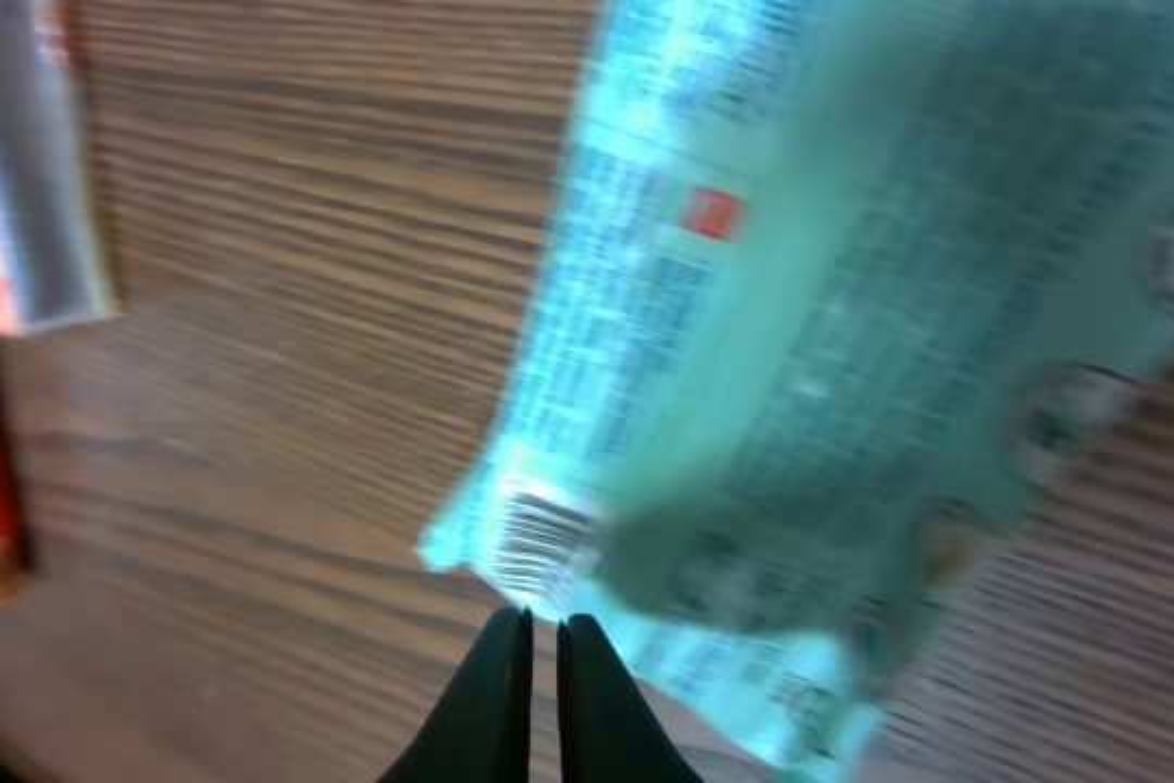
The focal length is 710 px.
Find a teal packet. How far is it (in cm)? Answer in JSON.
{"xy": [901, 238], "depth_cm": 9.1}
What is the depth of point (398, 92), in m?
0.119
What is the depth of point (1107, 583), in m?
0.094
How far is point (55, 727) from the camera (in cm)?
27.0
